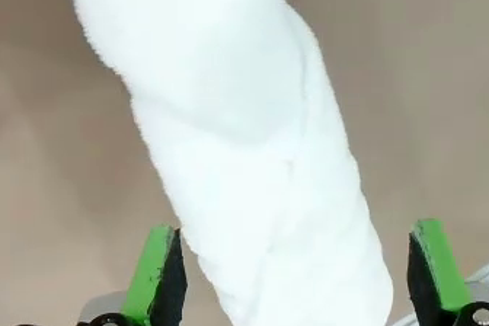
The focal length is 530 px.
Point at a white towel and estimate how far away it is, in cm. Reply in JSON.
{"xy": [239, 137], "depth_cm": 19.5}
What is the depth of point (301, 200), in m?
0.210
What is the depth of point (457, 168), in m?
0.322
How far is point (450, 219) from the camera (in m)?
0.327
